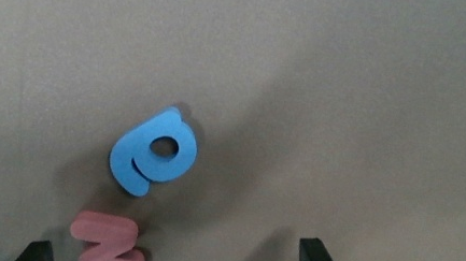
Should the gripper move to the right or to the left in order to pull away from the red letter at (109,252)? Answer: right
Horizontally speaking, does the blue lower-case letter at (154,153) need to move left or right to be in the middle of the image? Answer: right
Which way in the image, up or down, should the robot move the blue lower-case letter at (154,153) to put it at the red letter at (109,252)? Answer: down
